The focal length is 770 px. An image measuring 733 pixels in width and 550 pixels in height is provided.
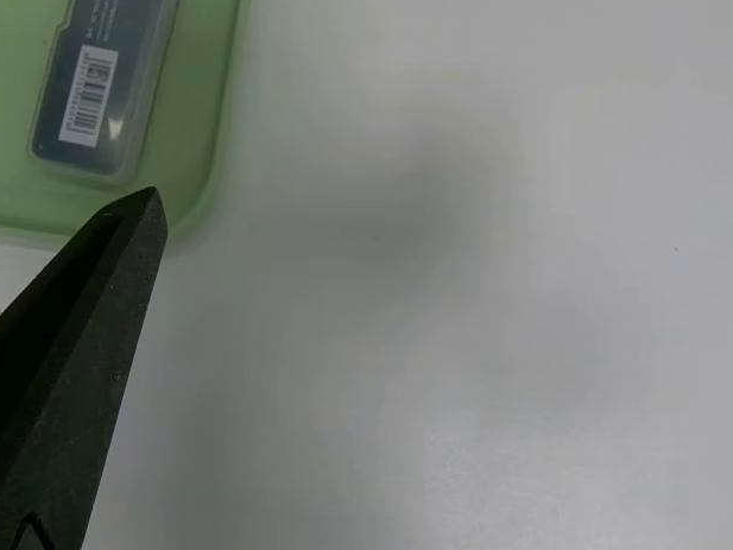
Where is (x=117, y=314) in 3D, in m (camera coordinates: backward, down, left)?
(-0.105, 0.005, 0.033)

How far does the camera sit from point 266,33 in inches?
11.10

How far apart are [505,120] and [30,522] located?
0.759ft

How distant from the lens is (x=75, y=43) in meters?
0.266

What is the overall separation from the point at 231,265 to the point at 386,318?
0.059 meters

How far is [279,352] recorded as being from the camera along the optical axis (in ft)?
0.903

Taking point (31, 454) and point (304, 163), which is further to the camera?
point (304, 163)

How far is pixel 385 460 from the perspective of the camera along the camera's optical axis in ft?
0.892

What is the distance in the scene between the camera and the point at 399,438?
27.2cm

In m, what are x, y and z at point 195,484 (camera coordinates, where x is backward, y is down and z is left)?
(-0.273, 0.073, 0.059)

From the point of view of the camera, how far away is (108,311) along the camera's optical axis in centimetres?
10.1

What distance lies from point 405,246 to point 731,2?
0.501ft

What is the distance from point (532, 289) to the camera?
0.274 m

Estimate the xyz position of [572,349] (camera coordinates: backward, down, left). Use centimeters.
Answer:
(-27.3, 2.7, -7.3)

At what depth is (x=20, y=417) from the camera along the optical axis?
3.14 inches

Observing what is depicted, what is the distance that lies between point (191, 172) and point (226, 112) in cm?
2.5

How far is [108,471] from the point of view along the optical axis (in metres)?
0.274

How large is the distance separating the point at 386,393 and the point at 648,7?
0.564ft

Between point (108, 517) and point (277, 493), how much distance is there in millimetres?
59

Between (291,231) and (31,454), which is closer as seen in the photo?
(31,454)
